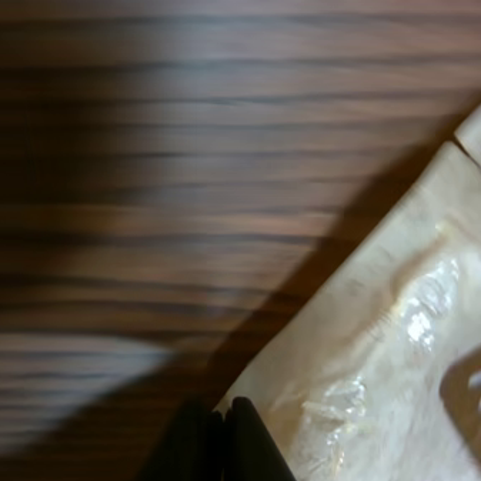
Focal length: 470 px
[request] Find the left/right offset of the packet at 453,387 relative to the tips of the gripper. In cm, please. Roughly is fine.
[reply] Right: 7 centimetres
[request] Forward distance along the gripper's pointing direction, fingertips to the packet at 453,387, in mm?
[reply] 25 millimetres
